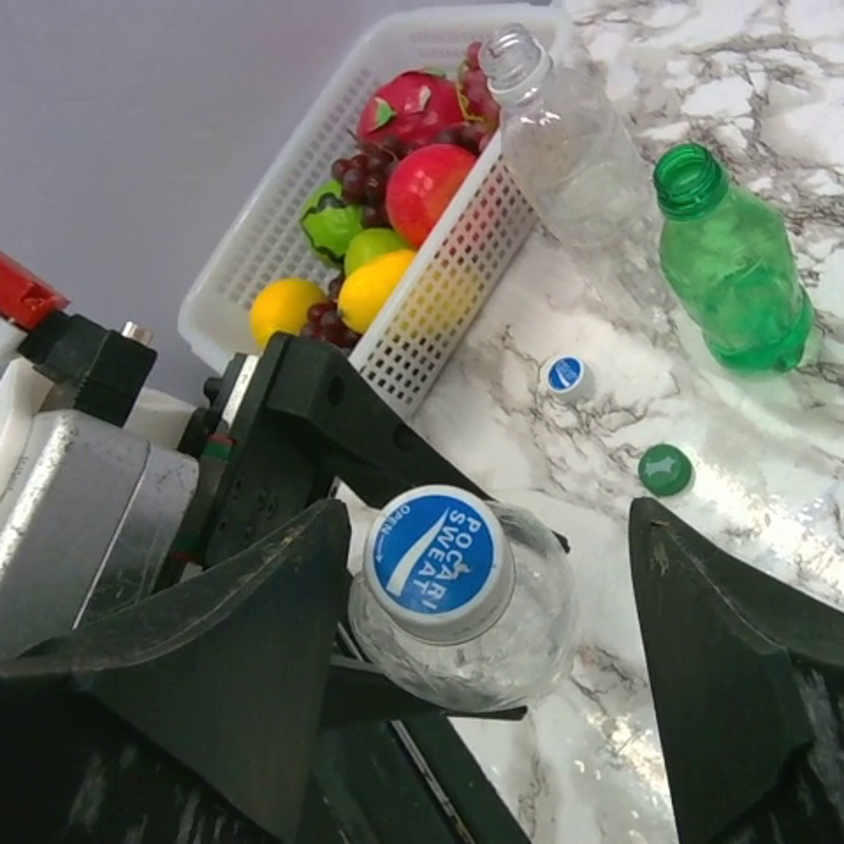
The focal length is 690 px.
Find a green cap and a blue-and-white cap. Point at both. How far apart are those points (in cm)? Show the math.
Green cap: pixel (663, 466), depth ~ 40.7 cm
Blue-and-white cap: pixel (436, 558), depth ~ 13.8 cm
Difference in the image plane ~ 10.3 cm
Depth difference = 40.7 - 13.8 = 26.9 cm
Straight-line distance = sqrt(difference in the image plane**2 + depth difference**2) = sqrt(10.3**2 + 26.9**2) = 28.8 cm
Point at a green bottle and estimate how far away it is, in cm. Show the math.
Location: (723, 245)
Edge pixels: (668, 280), (786, 239)
Size in the image = sqrt((786 - 668)**2 + (280 - 239)**2) = 125 px
Real size ~ 5.8 cm
Depth = focal length * real size / size in the image = 690 * 5.8 / 125 = 32.0 cm
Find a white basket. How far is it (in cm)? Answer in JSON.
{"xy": [468, 250], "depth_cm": 50.2}
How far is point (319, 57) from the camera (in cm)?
62.5
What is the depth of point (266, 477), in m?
0.177
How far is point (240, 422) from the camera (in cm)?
16.8
